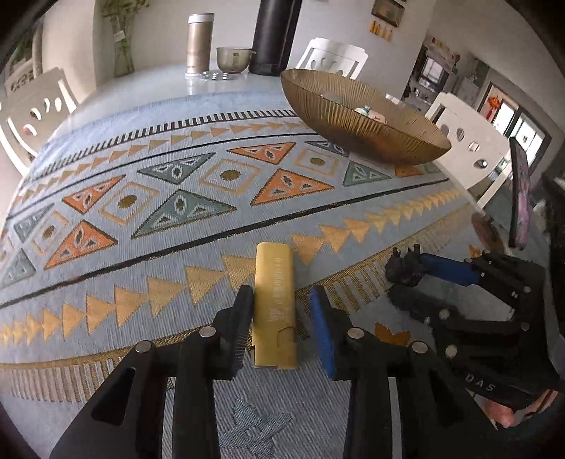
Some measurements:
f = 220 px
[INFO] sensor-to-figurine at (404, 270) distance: 0.14 meters
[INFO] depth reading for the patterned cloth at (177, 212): 0.16 meters
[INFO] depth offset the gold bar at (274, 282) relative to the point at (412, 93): -2.59 meters
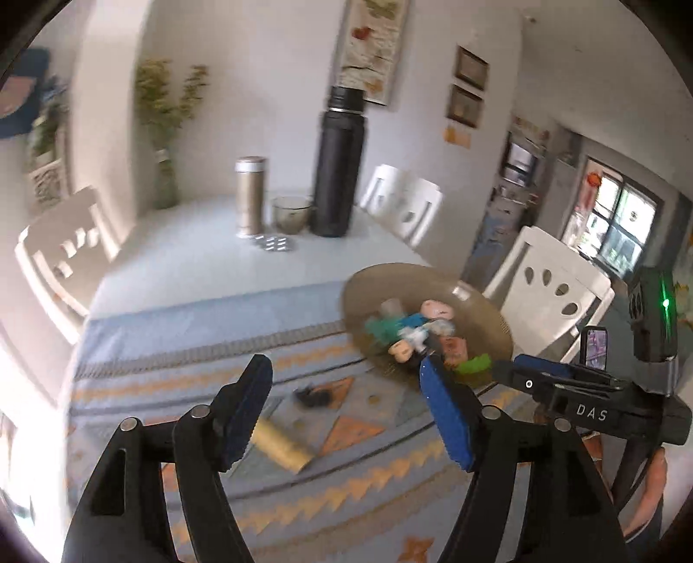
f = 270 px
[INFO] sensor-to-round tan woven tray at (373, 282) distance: 0.43 meters
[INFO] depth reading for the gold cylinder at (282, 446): 0.23 meters
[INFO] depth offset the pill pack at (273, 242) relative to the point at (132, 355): 0.33 meters
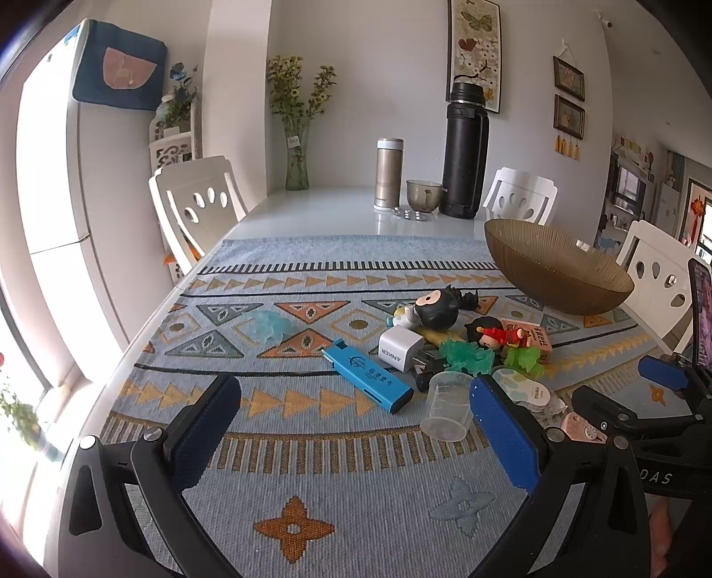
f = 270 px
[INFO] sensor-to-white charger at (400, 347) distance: 0.21 meters
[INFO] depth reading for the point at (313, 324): 0.27 meters
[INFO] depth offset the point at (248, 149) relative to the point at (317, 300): 0.47 meters
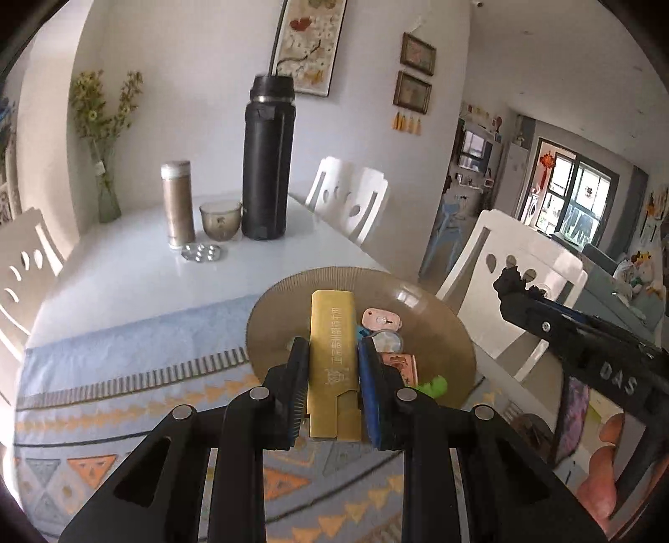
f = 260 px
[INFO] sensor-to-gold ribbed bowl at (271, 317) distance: 0.30 meters
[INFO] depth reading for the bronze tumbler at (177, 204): 0.46 meters
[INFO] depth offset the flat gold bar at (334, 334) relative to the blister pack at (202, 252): -0.38 meters
